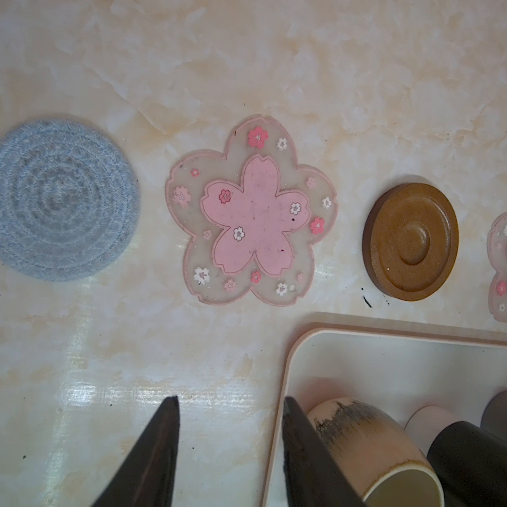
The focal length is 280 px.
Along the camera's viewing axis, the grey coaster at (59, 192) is 203 millimeters out.
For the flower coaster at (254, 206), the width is 141 millimeters.
